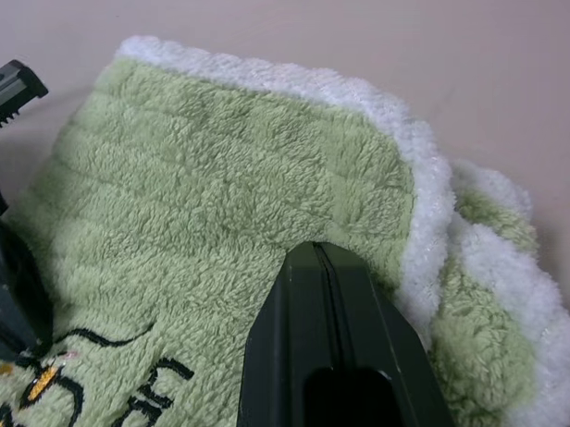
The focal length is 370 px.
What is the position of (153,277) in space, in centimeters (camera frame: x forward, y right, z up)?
(9.7, -3.6, -1.7)

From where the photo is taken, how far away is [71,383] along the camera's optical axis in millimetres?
87

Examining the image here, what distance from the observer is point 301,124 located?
0.10 metres

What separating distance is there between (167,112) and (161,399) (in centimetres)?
7.8

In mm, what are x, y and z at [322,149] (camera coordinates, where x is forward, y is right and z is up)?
(102, 10, 18)

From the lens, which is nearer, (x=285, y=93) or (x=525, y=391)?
(x=525, y=391)

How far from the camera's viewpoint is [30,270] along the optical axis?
0.329 ft

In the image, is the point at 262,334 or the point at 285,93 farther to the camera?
the point at 285,93

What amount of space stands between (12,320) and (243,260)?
6.7 centimetres

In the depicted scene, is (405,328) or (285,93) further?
(285,93)

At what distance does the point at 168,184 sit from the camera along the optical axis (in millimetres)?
105

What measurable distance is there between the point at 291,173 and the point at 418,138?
3.4cm

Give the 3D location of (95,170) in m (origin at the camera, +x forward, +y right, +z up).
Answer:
(0.109, -0.057, 0.013)

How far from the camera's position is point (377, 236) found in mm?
92

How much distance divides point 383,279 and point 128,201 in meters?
0.07

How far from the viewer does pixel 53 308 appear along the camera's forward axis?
0.10 metres

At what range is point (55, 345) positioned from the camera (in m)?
0.09

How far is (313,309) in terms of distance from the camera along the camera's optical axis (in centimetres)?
6.7

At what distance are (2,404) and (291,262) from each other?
83mm

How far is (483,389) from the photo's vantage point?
0.245 ft

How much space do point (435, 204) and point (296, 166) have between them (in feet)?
0.12
